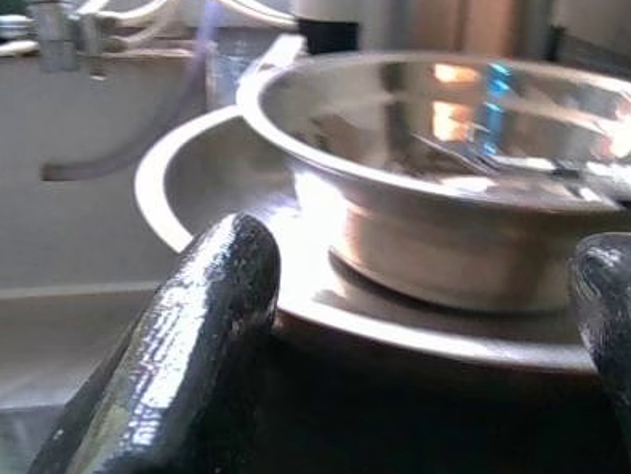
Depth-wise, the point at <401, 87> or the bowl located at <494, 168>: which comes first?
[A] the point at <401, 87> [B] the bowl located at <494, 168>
B
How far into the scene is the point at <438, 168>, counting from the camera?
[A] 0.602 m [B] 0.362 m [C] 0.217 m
C
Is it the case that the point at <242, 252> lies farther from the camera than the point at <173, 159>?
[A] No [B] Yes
A
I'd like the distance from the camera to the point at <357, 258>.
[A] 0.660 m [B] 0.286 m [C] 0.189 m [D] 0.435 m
C
